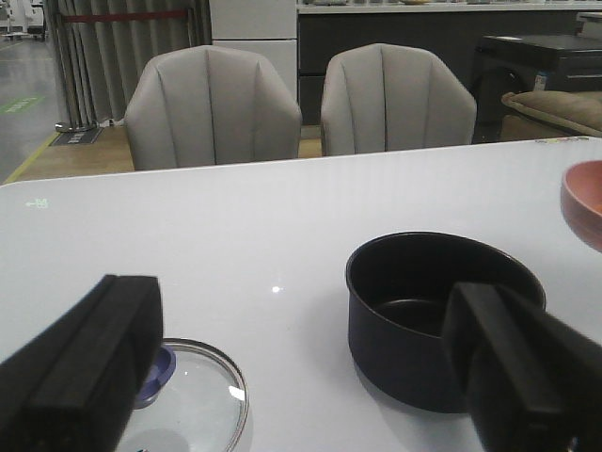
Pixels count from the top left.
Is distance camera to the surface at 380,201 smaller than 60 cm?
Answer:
No
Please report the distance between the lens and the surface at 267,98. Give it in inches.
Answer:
50.9 in
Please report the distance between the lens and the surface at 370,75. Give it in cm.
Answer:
139.8 cm
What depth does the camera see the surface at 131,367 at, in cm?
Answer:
9.4 cm
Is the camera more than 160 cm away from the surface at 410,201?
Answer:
No
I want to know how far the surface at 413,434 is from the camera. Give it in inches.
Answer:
14.7 in
